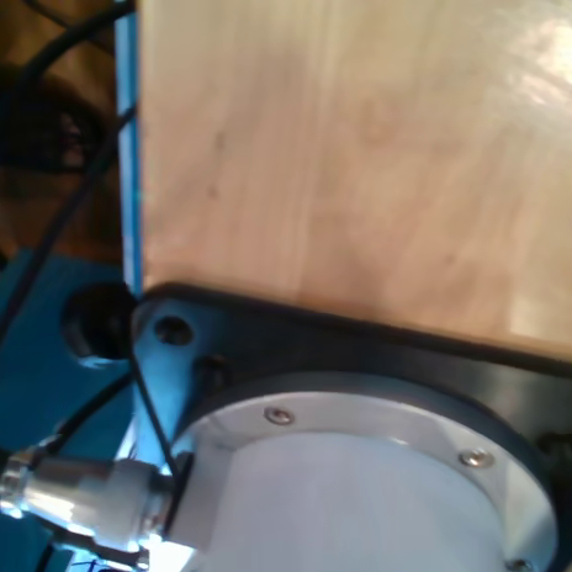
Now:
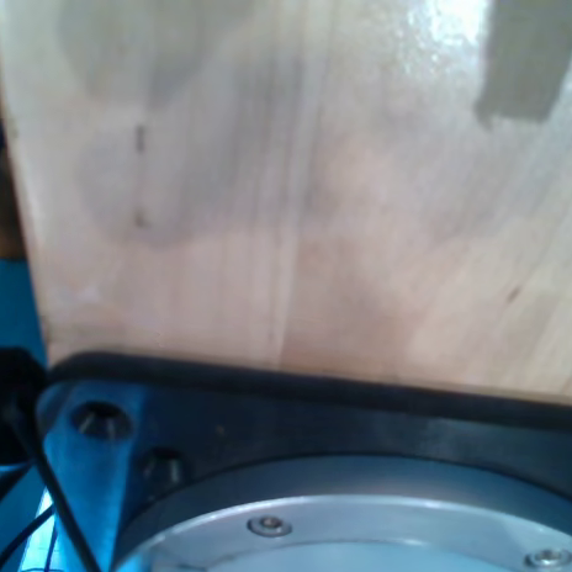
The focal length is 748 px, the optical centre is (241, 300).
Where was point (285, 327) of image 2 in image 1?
[301, 273]
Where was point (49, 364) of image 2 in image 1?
[143, 290]
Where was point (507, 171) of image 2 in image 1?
[441, 176]
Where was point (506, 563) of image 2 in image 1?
[446, 460]
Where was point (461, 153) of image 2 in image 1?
[412, 163]
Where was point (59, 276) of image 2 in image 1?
[158, 227]
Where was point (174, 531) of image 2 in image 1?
[216, 414]
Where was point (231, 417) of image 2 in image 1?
[261, 335]
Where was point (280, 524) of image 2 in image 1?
[287, 415]
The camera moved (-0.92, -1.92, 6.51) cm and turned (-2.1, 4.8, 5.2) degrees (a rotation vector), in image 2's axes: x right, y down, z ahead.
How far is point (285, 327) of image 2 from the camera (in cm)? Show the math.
Match in image 1: (301, 273)
Lens distortion: small
Corrected for the turn = (301, 273) rotated by (2.1, -4.8, -5.2) degrees = (234, 243)
Parallax in y = 243 − 327 = -84 px
Pixels from centre = 243 − 300 = -57 px
Depth = (focal length × move down − pixels from centre × move ahead) / parallax = (748 × (-1.92) − (-57) × 6.51) / (-84) = (-1436.16 − (-371.07)) / (-84) = -1065.09 / (-84) = 12.7 cm
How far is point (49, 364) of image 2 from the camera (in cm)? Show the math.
Match in image 1: (143, 290)
Lens distortion: small
Corrected for the turn = (143, 290) rotated by (2.1, -4.8, -5.2) degrees = (77, 274)
Parallax in y = 274 − 364 = -90 px
Pixels from centre = 274 − 300 = -26 px
Depth = (focal length × move down − pixels from centre × move ahead) / parallax = (748 × (-1.92) − (-26) × 6.51) / (-90) = (-1436.16 − (-169.26)) / (-90) = -1266.9 / (-90) = 14.1 cm
